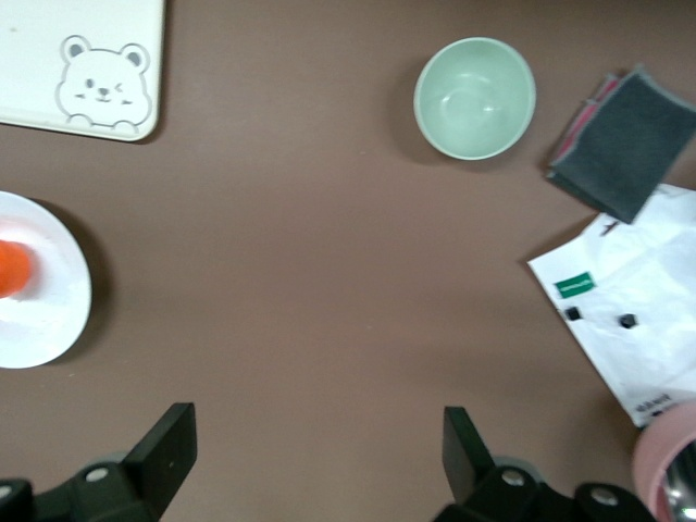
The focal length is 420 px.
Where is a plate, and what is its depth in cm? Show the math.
Position in the image: (49, 320)
Edges: (46, 209), (46, 362)
Size in pixels = 362 - 209 = 153 px
Actual size ~ 19.5 cm
Depth = focal length * actual size / size in pixels = 420 * 19.5 / 153 = 53.5 cm
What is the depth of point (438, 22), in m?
0.469
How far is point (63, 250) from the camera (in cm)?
52.1
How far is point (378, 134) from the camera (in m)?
0.493
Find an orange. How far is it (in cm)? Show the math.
Position in the image: (13, 269)
Edges: (15, 243), (15, 293)
Size in pixels = 293 - 243 = 50 px
Actual size ~ 6.2 cm
Depth = focal length * actual size / size in pixels = 420 * 6.2 / 50 = 52.1 cm
